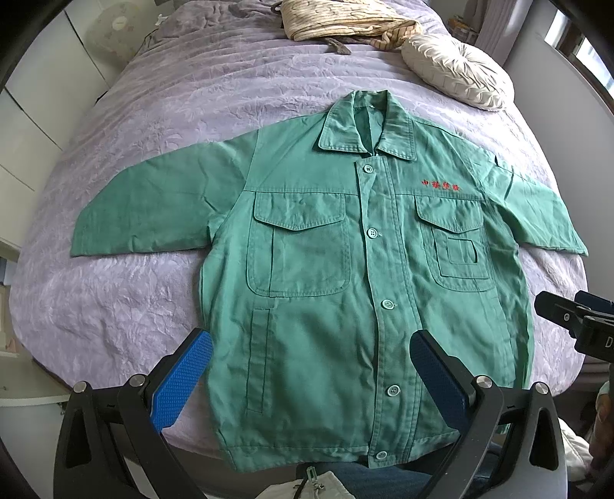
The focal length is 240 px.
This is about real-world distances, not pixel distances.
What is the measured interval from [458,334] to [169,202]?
1.616ft

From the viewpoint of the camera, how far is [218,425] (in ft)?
0.791

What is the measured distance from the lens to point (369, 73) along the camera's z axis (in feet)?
1.511

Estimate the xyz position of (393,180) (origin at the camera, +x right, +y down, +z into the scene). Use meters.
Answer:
(0.139, -0.130, 0.356)

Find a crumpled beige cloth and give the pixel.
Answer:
[345, 19]

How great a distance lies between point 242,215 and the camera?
344mm

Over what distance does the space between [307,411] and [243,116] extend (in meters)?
0.527

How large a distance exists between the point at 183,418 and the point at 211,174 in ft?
1.313

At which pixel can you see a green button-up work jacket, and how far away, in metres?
(338, 291), 0.293 metres

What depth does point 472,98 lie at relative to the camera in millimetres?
396

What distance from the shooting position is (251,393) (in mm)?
257

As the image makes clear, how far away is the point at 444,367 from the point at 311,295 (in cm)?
22.4

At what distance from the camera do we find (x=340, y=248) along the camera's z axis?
32.3cm

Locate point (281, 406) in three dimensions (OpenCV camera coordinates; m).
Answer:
(-0.033, 0.179, 0.247)

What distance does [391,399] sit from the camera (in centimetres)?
23.0

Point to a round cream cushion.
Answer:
[456,69]

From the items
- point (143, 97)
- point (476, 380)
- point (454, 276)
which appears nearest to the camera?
point (476, 380)

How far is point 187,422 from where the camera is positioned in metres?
0.250

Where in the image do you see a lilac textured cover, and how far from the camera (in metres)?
(153, 127), 0.423 metres

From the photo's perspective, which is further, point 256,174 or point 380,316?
point 256,174

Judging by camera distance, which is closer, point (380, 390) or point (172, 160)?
point (380, 390)
